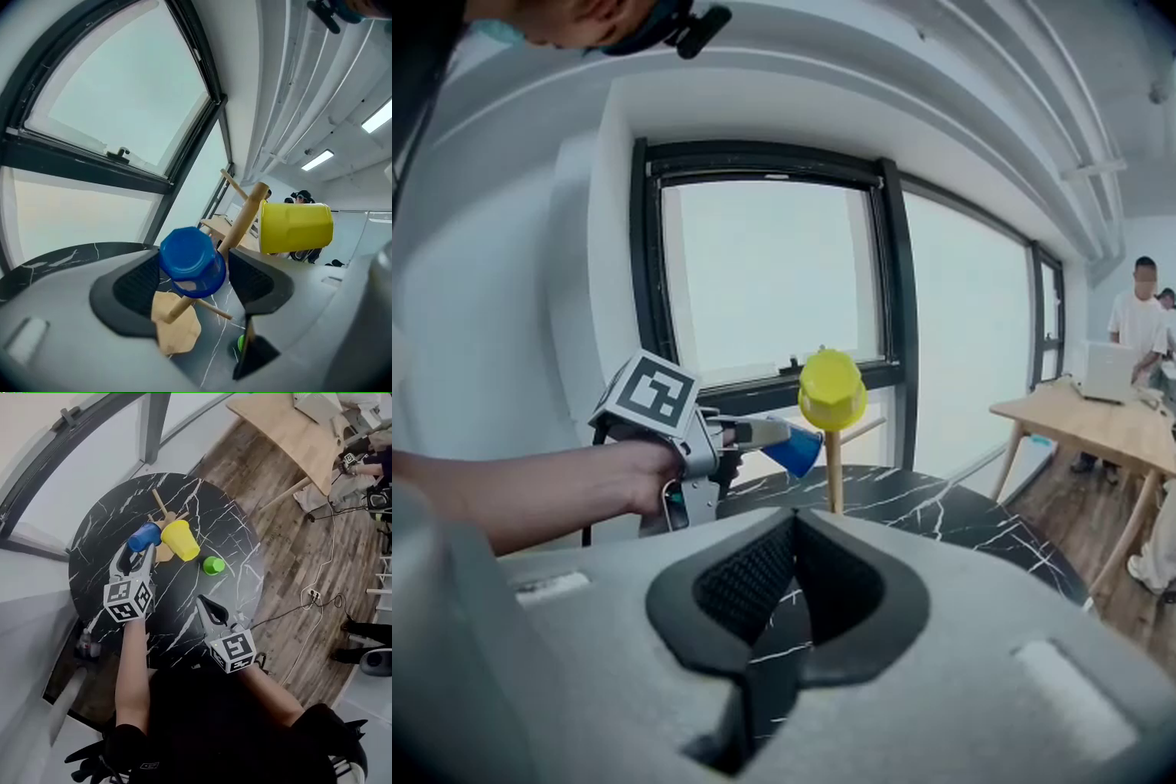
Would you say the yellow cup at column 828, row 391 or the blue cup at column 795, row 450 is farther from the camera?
The farther one is the blue cup.

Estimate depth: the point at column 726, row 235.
Approximately 27.1 inches.

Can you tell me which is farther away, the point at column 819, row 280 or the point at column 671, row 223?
The point at column 819, row 280 is the more distant one.

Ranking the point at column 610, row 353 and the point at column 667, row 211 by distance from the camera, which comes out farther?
That's the point at column 667, row 211.

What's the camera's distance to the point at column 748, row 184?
The point at column 748, row 184 sits about 25.8 inches away.

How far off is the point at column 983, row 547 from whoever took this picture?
It's about 10.6 inches away.

